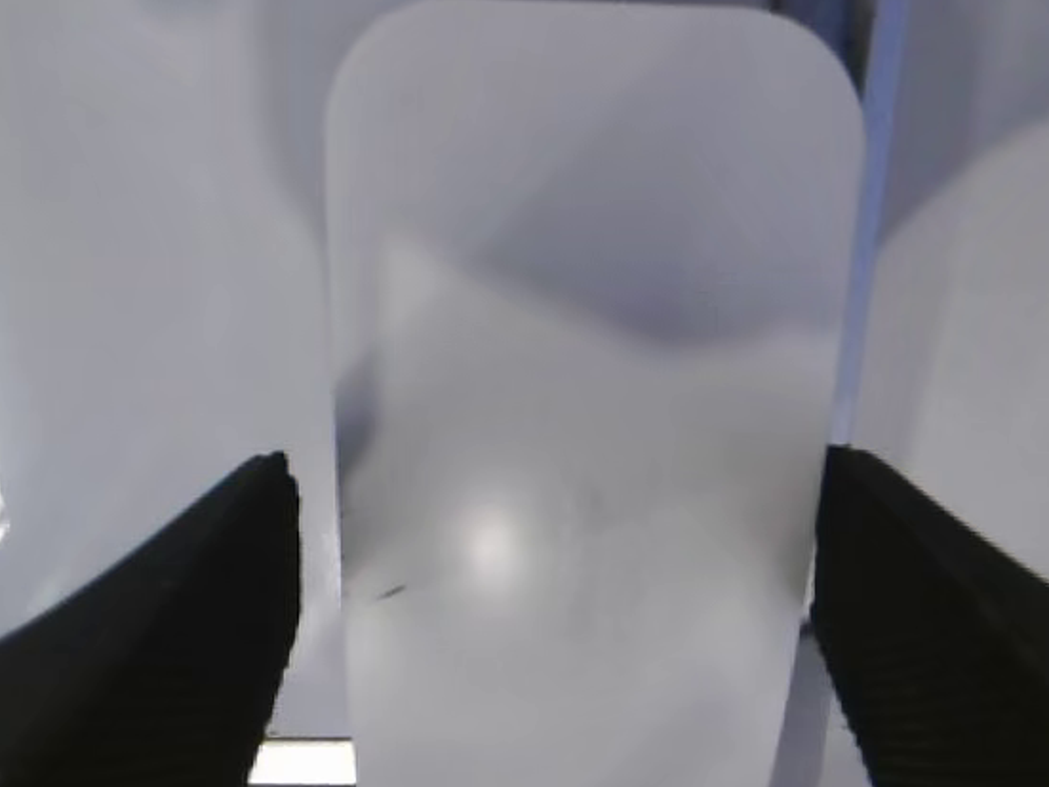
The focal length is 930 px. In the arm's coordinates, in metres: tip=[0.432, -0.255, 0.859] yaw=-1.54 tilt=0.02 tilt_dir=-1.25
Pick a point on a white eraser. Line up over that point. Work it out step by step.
White eraser: pixel (589, 332)
Where the gripper would land: (553, 510)
Error right in the image ≈ 0.005 m
Error up in the image ≈ 0.026 m
Image right, in the arm's axes = (cos(yaw), sin(yaw)) = (cos(-1.54), sin(-1.54)) = (0.031, -1.000)
Image up, in the arm's axes = (-sin(yaw), cos(yaw)) = (1.000, 0.031)
Move = error right · image right + error up · image up = 0.005 · (0.031, -1.000) + 0.026 · (1.000, 0.031) = (0.026, -0.004) m
Target = tip + move = (0.432, -0.255) + (0.026, -0.004) = (0.458, -0.259) m
Distance to move = √(0.026² + (-0.004)²) = 0.026 m
Lined up to begin with (within 0.02 m)? 0.026 ≥ 0.02, so no
